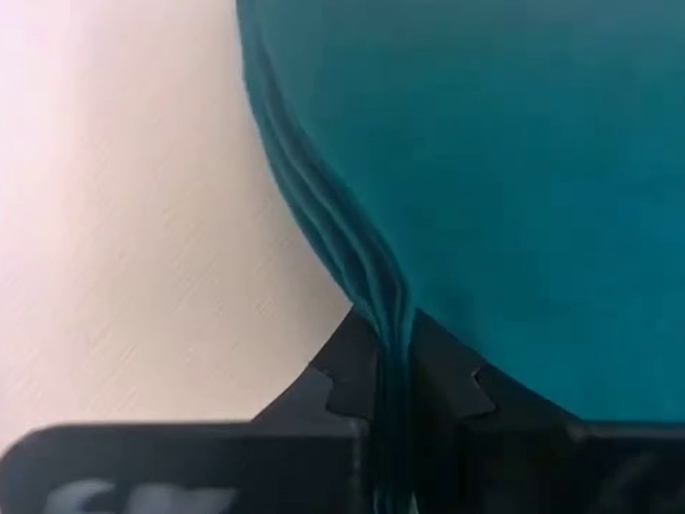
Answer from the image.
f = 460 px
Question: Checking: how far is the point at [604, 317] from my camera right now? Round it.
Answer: That's 0.11 m.

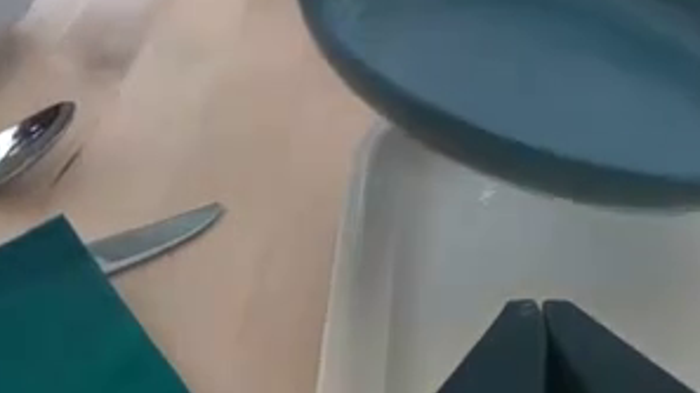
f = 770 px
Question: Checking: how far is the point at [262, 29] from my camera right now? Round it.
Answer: That's 0.47 m.

